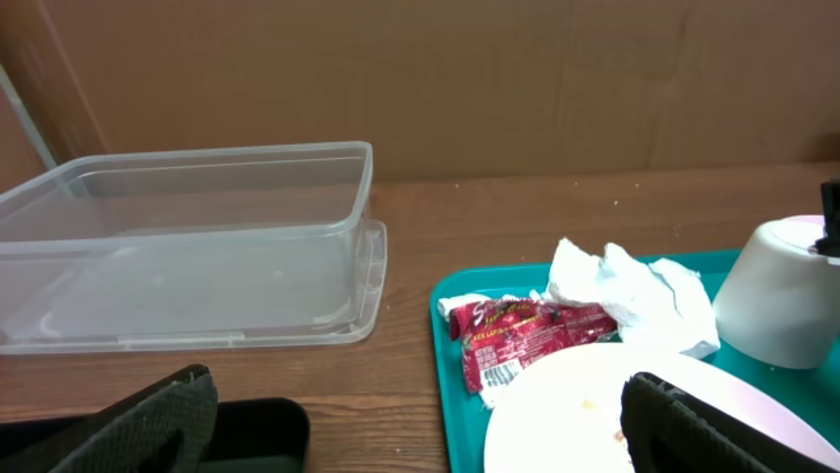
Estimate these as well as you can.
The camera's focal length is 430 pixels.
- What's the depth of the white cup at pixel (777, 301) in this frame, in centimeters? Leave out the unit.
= 28.1
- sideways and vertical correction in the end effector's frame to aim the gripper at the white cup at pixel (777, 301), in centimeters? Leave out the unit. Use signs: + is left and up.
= [-23.7, -8.9]
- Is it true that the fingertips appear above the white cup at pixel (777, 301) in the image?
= no
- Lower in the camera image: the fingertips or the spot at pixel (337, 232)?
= the fingertips
